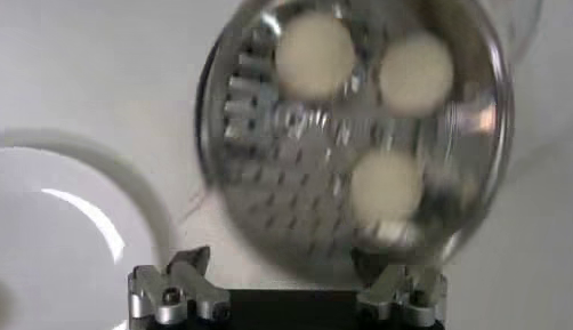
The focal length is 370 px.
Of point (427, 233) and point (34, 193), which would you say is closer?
point (427, 233)

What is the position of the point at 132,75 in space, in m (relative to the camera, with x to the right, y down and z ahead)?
(-0.191, -0.110, 0.452)

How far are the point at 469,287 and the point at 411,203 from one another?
1.086 feet

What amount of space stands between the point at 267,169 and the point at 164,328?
235mm

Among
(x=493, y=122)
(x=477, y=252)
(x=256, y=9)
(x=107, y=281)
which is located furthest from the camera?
(x=477, y=252)

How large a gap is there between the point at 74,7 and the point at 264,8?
252 mm

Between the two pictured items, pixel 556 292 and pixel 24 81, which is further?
pixel 556 292

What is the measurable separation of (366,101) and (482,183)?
135 millimetres

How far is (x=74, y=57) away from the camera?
428mm

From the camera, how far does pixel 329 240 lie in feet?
1.278

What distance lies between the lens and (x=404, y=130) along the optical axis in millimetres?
406

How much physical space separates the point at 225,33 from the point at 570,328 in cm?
77.0

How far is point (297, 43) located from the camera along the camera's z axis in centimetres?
35.4

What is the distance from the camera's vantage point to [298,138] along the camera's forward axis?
0.372m

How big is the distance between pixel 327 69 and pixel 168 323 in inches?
11.09

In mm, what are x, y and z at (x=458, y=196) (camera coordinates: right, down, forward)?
(168, 31, 377)

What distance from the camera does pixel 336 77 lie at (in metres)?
0.369

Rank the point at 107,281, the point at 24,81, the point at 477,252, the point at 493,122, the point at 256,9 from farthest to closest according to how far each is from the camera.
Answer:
the point at 477,252 > the point at 107,281 > the point at 24,81 > the point at 493,122 > the point at 256,9

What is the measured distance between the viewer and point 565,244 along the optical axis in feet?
2.158

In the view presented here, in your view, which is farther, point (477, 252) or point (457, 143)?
point (477, 252)

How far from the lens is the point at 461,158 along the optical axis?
1.273 feet

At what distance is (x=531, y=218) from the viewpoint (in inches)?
25.15

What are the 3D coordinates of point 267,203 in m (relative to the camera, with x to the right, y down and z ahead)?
(-0.019, 0.038, 0.369)
